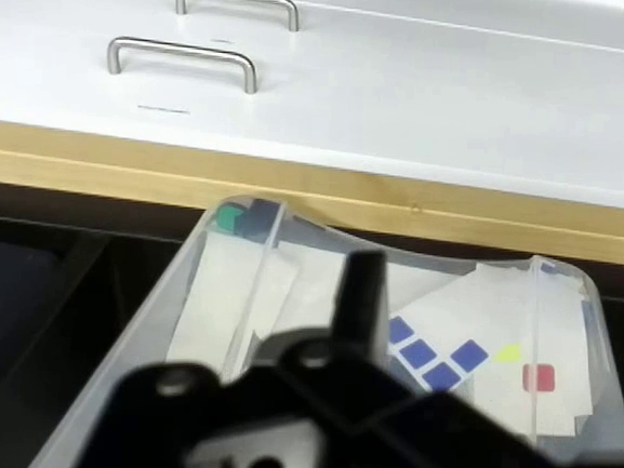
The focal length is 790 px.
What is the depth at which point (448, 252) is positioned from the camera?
1.627 feet

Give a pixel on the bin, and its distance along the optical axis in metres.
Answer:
[472, 319], 0.423 metres

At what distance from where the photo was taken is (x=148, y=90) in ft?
2.014

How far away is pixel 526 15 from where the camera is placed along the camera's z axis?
810 millimetres

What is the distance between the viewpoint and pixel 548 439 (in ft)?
1.202

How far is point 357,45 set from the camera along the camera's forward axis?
712mm

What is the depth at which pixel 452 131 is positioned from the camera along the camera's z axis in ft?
1.921

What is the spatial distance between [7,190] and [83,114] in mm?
73

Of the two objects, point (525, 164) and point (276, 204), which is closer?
point (276, 204)

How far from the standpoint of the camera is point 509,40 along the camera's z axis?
748mm

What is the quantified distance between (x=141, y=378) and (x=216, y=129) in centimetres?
46.4

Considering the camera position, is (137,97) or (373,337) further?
(137,97)

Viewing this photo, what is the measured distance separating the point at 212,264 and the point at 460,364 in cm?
14.5

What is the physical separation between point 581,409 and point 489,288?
9.1 centimetres

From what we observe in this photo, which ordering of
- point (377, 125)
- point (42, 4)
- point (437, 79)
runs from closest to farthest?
point (377, 125) → point (437, 79) → point (42, 4)

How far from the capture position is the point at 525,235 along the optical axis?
49.0cm

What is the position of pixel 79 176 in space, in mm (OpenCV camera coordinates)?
(-144, -37, 538)

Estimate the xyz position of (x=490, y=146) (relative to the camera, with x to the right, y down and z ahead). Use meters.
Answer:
(0.130, -0.064, 0.566)
